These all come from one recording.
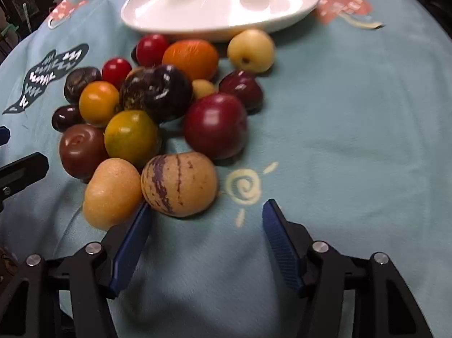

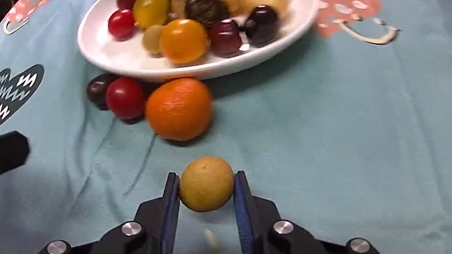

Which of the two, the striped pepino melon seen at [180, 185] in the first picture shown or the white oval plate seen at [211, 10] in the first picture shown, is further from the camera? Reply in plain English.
Between the striped pepino melon seen at [180, 185] in the first picture shown and the white oval plate seen at [211, 10] in the first picture shown, the more distant from the lens is the white oval plate.

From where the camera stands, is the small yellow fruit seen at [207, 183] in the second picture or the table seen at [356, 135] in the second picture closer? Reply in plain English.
Of the two, the small yellow fruit seen at [207, 183] in the second picture and the table seen at [356, 135] in the second picture, the one nearest the camera is the small yellow fruit.

